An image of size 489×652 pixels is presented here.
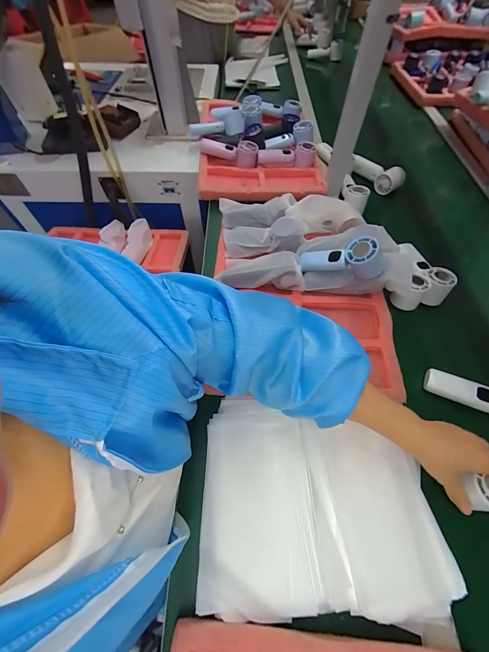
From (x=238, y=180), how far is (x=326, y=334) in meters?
0.584

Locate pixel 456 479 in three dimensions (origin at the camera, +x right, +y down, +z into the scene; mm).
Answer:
(264, 191, 334)

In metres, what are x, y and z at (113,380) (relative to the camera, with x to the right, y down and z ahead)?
(-0.091, 0.037, 0.185)

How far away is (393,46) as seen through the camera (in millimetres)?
1081

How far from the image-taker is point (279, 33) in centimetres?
131.3

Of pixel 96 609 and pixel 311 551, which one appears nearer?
pixel 96 609

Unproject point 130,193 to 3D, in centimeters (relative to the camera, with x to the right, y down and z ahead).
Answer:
(-33.4, -38.8, 78.7)

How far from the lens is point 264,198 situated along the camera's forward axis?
66.2cm

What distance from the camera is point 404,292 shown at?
1.623 ft

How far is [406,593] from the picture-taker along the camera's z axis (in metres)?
0.312

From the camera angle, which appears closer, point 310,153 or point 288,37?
point 310,153

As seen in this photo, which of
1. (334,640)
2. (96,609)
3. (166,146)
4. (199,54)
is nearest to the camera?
(96,609)

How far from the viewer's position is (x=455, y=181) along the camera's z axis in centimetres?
85.6

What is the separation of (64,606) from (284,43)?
1974 mm

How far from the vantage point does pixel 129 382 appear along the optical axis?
18.7cm

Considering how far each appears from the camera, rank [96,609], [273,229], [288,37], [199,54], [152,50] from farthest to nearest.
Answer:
[288,37] > [199,54] > [152,50] > [273,229] > [96,609]

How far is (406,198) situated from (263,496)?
0.781 metres

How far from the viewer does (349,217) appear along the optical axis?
590mm

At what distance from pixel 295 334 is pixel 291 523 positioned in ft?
0.834

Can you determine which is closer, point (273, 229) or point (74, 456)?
point (74, 456)

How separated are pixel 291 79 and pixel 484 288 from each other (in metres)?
1.147

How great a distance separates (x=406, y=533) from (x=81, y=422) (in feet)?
1.316

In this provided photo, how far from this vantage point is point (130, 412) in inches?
8.16
